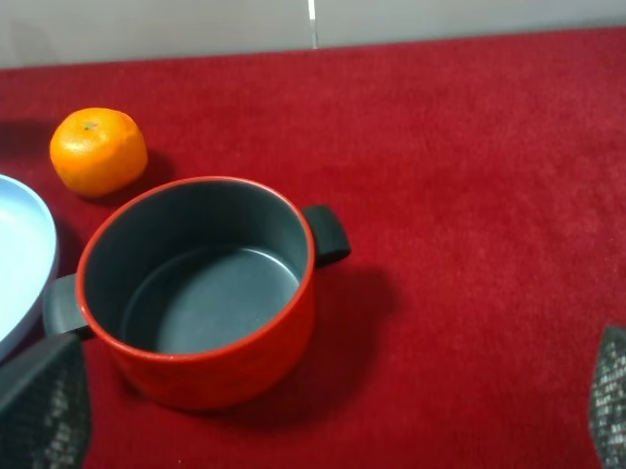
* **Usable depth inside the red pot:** 66 mm
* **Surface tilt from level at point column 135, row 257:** 86°
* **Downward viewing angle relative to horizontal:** 49°
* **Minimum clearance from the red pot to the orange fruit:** 79 mm
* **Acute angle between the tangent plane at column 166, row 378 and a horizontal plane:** 86°
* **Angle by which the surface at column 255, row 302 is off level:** 2°
